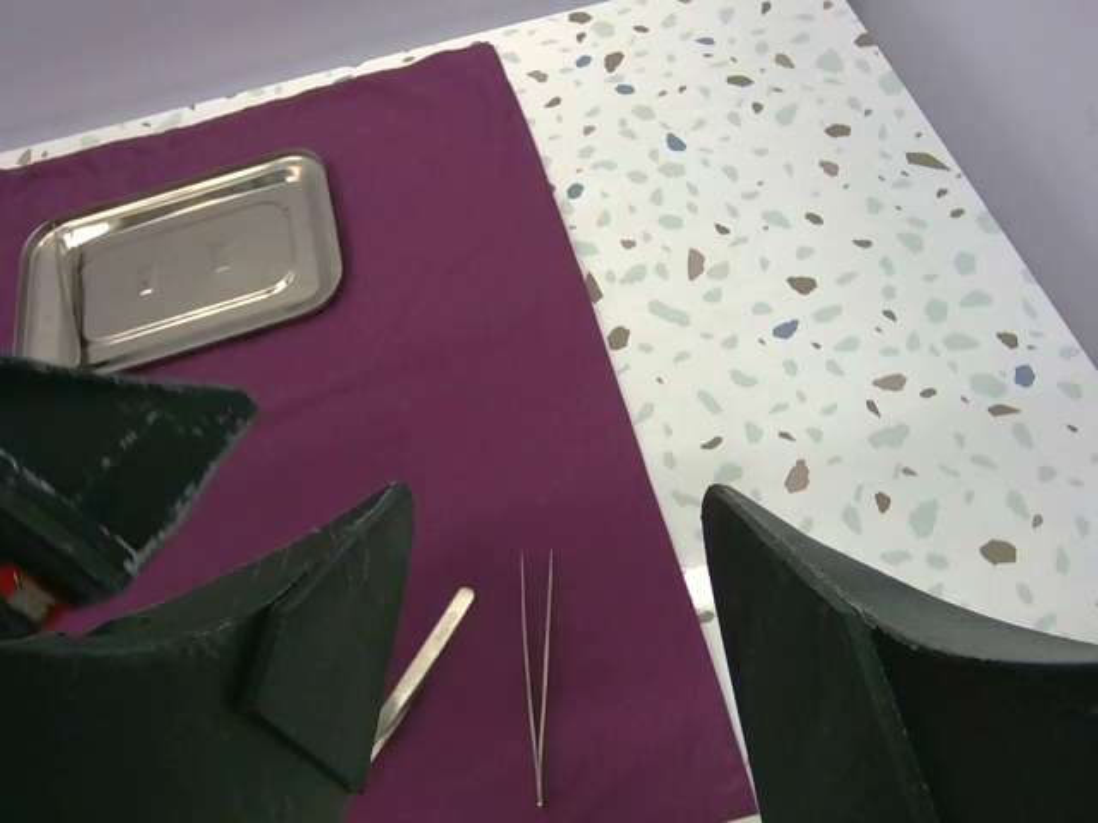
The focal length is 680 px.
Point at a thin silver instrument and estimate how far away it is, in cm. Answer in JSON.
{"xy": [398, 703], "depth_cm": 36.0}
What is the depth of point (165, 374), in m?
0.47
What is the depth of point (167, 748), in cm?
5.9
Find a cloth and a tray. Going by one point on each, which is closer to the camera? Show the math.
Cloth: at (452, 376), depth ≈ 44.6 cm
Tray: at (165, 273), depth ≈ 50.6 cm
Depths: 44.6 < 50.6
Closer: cloth
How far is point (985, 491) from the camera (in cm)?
38.3
